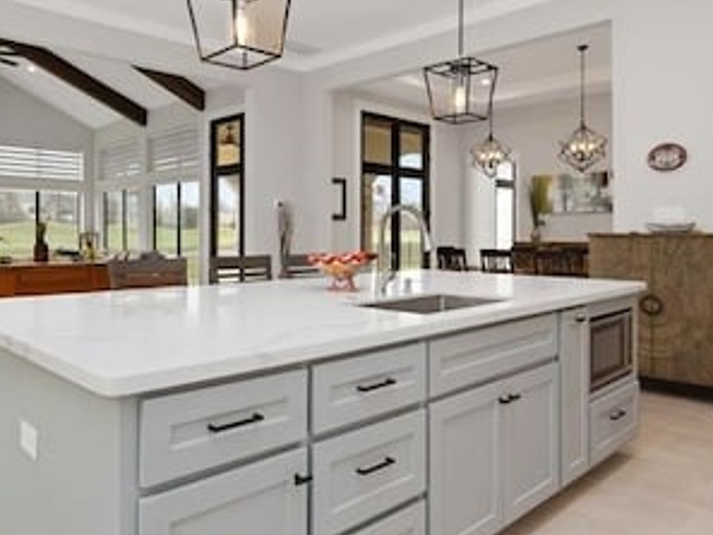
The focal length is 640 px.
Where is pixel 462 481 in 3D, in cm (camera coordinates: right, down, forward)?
(31, 65, 205)

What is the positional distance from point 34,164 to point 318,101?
21.6ft

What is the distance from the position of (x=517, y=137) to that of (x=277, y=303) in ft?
28.6

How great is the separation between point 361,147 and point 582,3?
12.5ft

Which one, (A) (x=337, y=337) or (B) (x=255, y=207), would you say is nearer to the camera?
(A) (x=337, y=337)

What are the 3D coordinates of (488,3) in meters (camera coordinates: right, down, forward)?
(1.13, -2.35, 5.74)

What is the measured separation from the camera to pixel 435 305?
9.19 ft

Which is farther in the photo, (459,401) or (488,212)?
(488,212)

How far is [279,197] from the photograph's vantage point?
24.5ft

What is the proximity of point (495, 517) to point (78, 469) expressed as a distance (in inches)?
56.7

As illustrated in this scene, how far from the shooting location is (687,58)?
15.5ft

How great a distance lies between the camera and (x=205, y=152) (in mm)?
8763

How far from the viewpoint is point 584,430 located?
2.80 metres

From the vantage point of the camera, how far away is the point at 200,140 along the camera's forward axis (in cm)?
887

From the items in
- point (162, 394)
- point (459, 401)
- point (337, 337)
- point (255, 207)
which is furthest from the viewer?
point (255, 207)

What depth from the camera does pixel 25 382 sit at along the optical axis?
152cm

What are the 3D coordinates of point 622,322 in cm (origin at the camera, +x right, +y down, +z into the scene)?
(122, 25, 319)

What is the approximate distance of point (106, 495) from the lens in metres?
1.19

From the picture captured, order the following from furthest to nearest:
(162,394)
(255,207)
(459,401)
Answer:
(255,207) > (459,401) > (162,394)

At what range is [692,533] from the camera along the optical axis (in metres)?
2.52

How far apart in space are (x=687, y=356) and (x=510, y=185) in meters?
6.37

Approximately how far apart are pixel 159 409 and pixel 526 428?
1.56m

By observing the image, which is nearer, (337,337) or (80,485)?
(80,485)
